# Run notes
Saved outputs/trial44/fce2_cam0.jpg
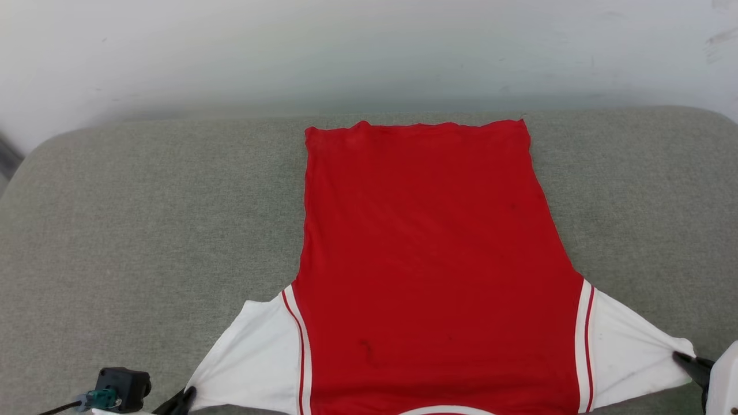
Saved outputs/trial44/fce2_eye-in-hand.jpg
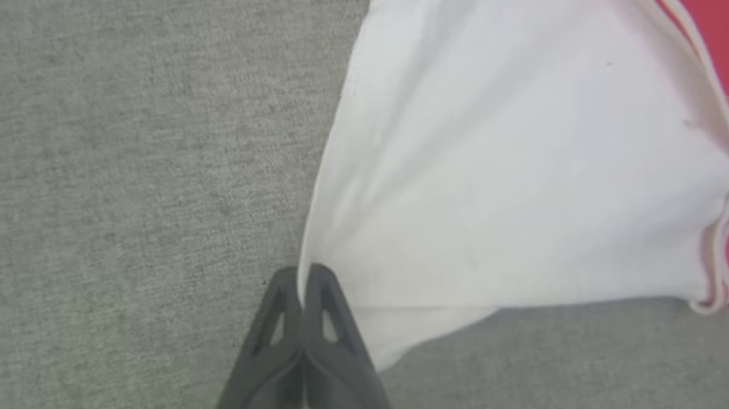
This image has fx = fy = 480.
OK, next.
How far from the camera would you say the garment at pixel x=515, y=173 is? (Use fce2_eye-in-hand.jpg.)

14.5 cm

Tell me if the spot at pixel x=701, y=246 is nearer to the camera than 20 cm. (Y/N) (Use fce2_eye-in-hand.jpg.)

Y

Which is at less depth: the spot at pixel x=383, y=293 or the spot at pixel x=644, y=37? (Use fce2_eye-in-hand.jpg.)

The spot at pixel x=383, y=293

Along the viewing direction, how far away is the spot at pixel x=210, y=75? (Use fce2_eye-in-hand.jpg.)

14.5 cm

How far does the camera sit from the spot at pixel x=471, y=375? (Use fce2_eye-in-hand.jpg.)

13.2 cm

